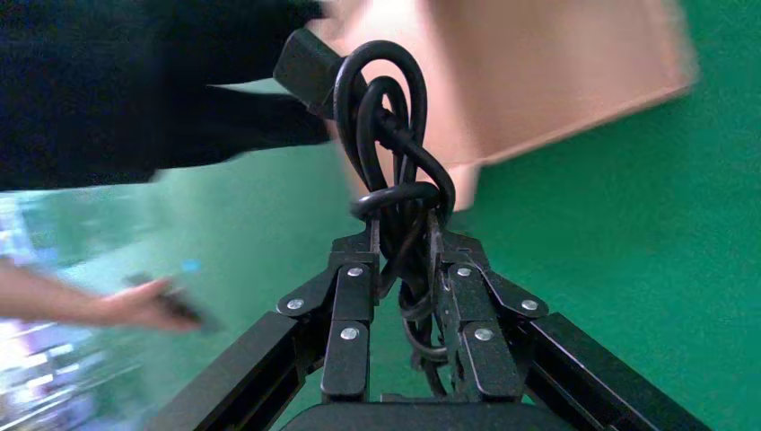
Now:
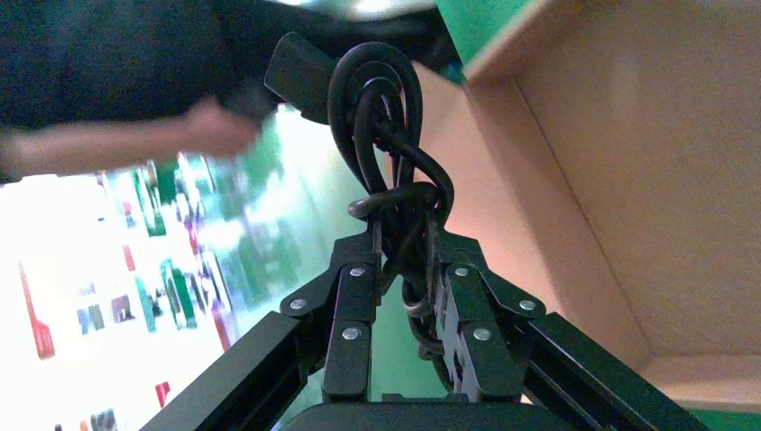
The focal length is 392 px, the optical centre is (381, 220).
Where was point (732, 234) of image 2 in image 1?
[527, 90]
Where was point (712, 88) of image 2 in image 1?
[528, 0]
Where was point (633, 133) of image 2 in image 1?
[486, 26]
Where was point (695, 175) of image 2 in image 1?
[515, 54]
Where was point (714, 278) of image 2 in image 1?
[516, 118]
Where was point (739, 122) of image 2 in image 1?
[538, 22]
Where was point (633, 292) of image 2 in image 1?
[473, 132]
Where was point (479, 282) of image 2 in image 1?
on the gripper
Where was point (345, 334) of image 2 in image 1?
on the gripper
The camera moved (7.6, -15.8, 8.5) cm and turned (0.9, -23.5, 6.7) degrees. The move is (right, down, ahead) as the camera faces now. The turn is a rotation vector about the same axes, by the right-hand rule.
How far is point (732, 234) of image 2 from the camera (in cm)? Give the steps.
Match in image 1: (527, 90)
Lens distortion: small
Corrected for the turn = (527, 90) rotated by (-0.9, 23.5, -6.7) degrees = (732, 29)
Parallax in y = 29 - 234 = -205 px
Pixels from centre = 29 - 220 = -191 px
Depth = (focal length · move down - pixels from centre · move ahead) / parallax = (392 · (-15.8) - (-191) · 8.5) / (-205) = (-6193.6 - (-1623.5)) / (-205) = -4570.1 / (-205) = 22.3 cm
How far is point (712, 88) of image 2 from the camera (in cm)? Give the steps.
Match in image 1: (528, 0)
Lens distortion: small
Corrected for the turn = (528, 0) rotated by (-0.9, 23.5, -6.7) degrees = (718, -82)
Parallax in y = -82 - 88 = -170 px
Pixels from centre = -82 - 220 = -302 px
Depth = (focal length · move down - pixels from centre · move ahead) / parallax = (392 · (-15.8) - (-302) · 8.5) / (-170) = (-6193.6 - (-2567)) / (-170) = -3626.6 / (-170) = 21.3 cm
